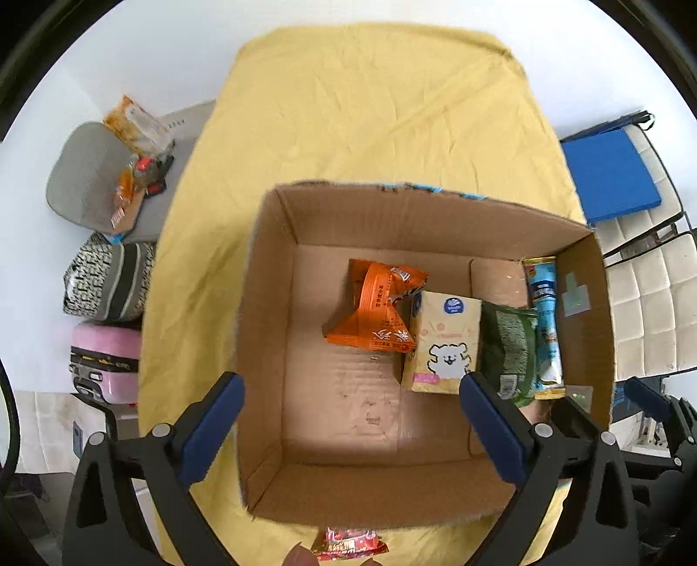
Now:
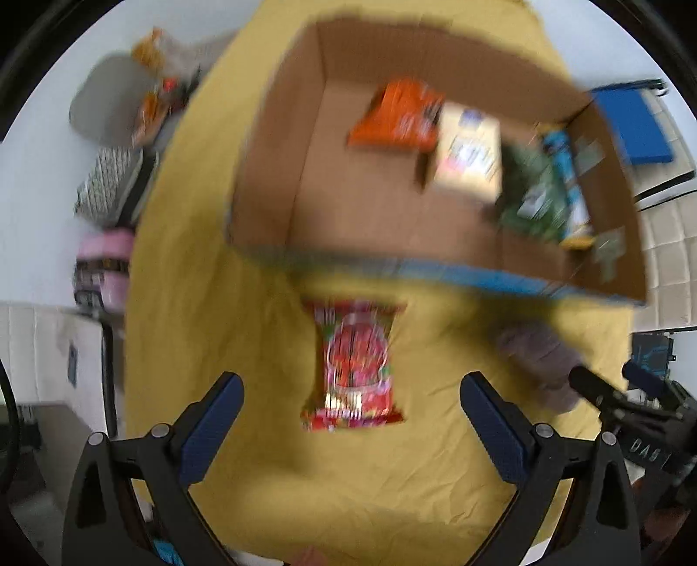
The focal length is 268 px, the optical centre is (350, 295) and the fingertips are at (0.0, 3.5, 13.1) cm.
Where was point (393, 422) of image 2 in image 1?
[379, 552]
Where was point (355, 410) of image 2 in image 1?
[350, 549]
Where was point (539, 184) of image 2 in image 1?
[516, 366]
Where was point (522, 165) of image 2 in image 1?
[503, 339]
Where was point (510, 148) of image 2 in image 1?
[492, 319]
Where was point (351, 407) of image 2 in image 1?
[347, 548]
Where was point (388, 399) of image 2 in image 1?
[375, 541]
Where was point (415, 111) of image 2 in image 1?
[394, 304]
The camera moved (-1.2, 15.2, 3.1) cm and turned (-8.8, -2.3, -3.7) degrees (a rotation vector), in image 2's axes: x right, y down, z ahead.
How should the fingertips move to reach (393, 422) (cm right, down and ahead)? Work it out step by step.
Match in image 1: (379, 552)
Lens distortion: too large to triangulate
Estimated depth ≈ 20.1 cm
Right of the camera ≈ 3.5 cm
Down from the camera ≈ 10.5 cm
From the fingertips = (right, down, depth) - fingertips = (3.5, 10.5, 20.1) - (0.0, 3.5, 13.1) = (3.5, 7.0, 7.0) cm
Would the fingertips close on that exact spot? no
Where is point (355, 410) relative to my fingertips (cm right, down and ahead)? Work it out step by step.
Match in image 1: (350, 549)
Lens distortion: too large to triangulate
Estimated depth ≈ 19.8 cm
Right of the camera ≈ 0.4 cm
Down from the camera ≈ 9.1 cm
From the fingertips = (right, down, depth) - fingertips = (0.4, 9.1, 19.8) - (0.0, 3.5, 13.1) = (0.4, 5.6, 6.7) cm
Would the fingertips close on that exact spot? no
